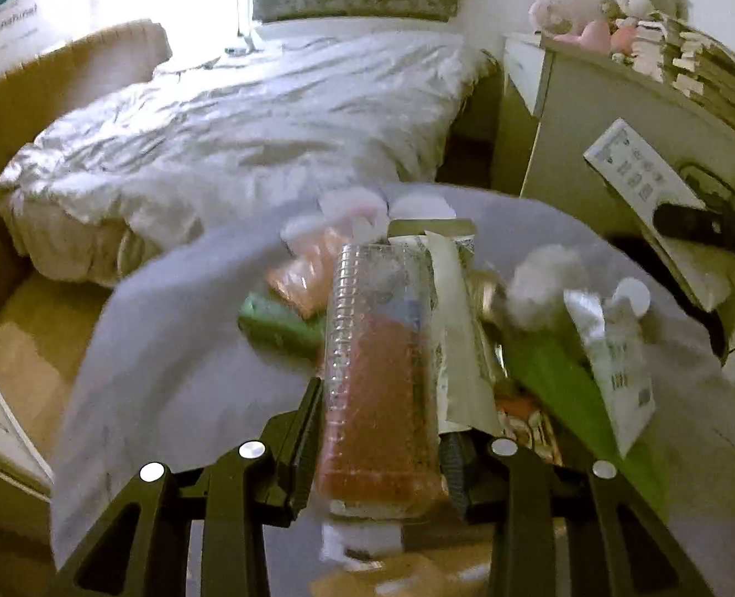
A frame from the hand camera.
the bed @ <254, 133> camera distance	0.63 metres
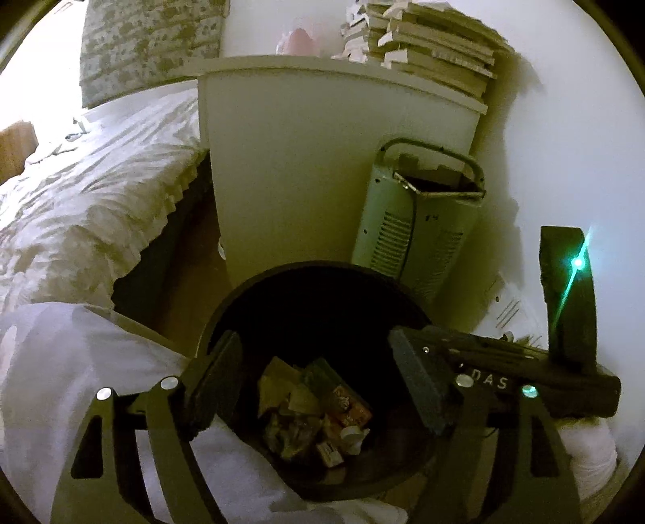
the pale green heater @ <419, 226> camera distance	0.37 metres
